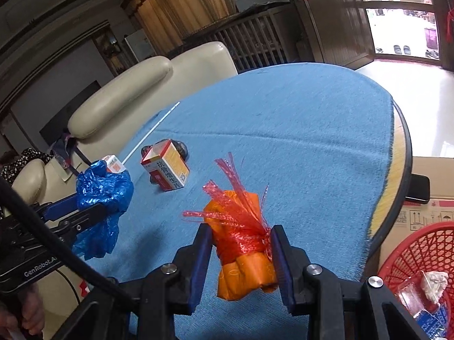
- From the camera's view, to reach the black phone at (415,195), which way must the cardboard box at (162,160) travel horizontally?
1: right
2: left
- 1
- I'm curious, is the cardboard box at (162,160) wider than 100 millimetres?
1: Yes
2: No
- 2
